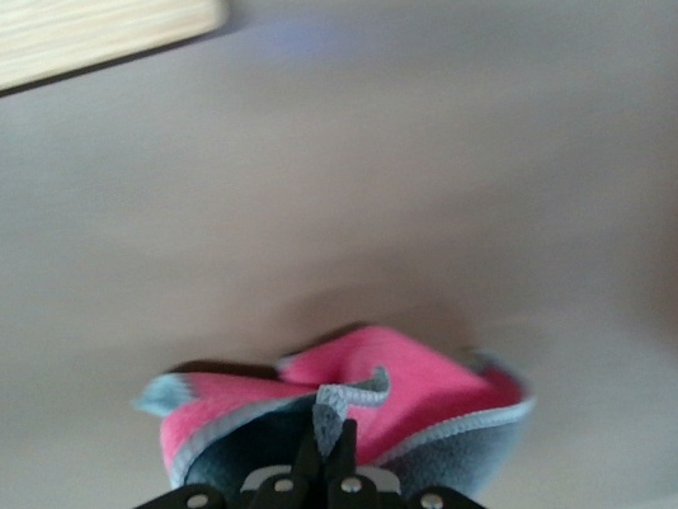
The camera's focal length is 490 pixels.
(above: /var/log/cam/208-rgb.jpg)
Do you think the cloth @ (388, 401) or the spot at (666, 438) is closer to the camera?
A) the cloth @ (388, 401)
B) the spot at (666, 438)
A
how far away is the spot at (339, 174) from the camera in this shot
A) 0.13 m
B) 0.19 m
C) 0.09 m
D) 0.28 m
B
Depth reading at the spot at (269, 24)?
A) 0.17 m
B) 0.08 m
A
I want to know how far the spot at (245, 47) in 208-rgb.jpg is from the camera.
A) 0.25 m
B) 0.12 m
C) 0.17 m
C
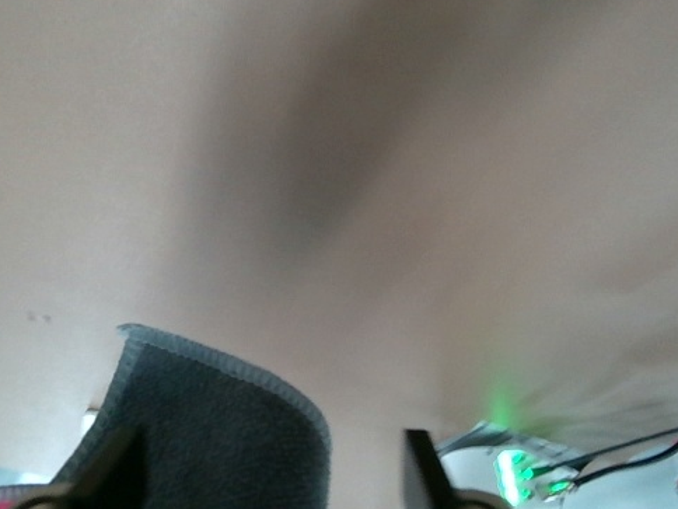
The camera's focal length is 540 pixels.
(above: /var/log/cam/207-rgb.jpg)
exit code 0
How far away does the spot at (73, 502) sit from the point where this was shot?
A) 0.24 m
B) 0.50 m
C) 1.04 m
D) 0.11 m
D
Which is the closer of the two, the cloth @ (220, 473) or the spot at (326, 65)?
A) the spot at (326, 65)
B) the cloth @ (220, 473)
B
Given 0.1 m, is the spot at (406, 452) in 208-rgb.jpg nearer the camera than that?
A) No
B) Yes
A
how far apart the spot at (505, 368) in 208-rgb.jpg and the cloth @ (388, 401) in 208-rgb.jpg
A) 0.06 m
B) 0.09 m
B
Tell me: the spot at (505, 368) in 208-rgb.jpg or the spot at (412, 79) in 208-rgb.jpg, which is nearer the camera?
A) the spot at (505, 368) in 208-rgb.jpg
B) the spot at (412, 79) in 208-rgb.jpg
B
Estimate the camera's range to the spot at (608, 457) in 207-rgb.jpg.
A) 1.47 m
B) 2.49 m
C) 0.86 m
C
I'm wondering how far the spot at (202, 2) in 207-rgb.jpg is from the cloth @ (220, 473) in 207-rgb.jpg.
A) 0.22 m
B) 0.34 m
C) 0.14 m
B
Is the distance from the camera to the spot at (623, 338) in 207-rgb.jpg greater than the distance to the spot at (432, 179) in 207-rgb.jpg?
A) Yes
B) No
A
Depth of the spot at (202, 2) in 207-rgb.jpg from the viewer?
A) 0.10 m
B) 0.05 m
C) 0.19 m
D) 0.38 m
D
